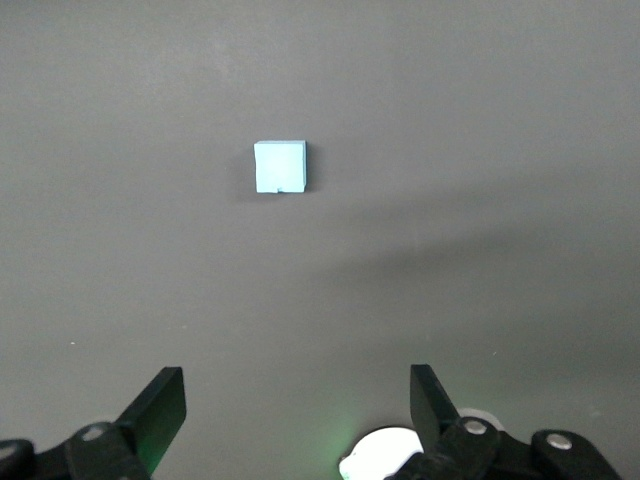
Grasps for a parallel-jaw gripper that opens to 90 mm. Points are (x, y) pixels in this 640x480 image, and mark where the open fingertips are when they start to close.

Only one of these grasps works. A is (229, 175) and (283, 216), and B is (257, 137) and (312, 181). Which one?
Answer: B

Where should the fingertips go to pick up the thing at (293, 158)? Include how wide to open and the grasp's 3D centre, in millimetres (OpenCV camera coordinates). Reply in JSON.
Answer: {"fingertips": [[251, 166], [313, 166]], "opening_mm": 83, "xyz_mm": [-54, -103, 511]}

